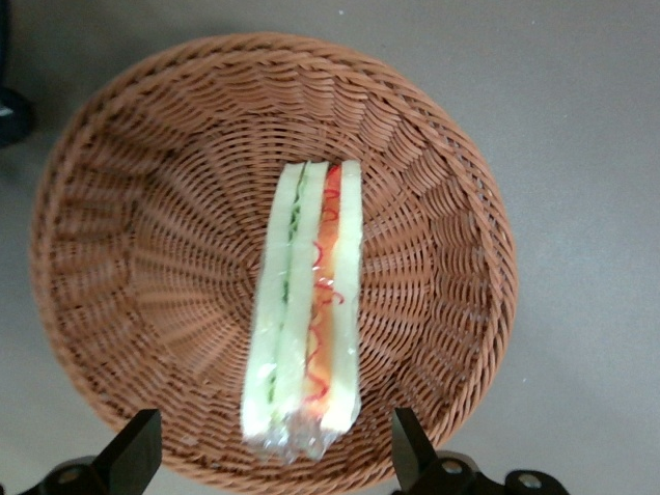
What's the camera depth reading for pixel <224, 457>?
About 28.4 cm

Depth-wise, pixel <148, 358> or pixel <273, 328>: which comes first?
Pixel <273, 328>

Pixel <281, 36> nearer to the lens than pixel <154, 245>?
Yes

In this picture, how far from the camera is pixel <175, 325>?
About 29.1 cm

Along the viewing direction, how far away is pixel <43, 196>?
About 23.3 cm

